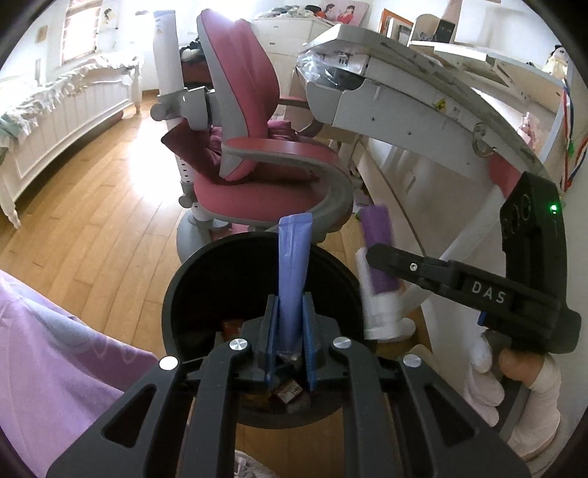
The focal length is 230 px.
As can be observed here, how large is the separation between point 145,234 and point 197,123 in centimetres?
66.5

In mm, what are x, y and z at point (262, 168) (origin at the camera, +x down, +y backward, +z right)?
(-180, -497, -61)

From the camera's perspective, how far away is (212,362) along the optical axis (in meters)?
0.07

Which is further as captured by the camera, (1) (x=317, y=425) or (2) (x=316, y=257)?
(1) (x=317, y=425)

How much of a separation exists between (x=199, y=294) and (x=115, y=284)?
0.63 meters

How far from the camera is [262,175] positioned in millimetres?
501

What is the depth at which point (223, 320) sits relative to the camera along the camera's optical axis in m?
0.46

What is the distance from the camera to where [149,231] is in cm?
88.0

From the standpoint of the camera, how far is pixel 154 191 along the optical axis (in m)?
1.06

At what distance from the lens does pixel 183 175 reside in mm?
604

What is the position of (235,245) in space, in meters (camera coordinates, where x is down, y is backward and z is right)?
(-0.002, -0.359, -0.087)

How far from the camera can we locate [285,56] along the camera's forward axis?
1.57m

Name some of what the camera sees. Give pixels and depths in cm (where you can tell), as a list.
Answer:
- white desk (423,107): 25.5 cm
- black round bin (176,294): 26.7 cm
- bottle (376,225): 18.4 cm
- purple cloth (55,368)
- blue flat tube (292,265): 11.9 cm
- white bed (66,110)

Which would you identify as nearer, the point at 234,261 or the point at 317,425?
the point at 234,261

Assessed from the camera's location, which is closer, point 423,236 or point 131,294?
point 131,294

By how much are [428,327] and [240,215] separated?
82.0 centimetres

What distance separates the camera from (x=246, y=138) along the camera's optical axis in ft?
1.17

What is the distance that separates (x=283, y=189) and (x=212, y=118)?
8.91 inches
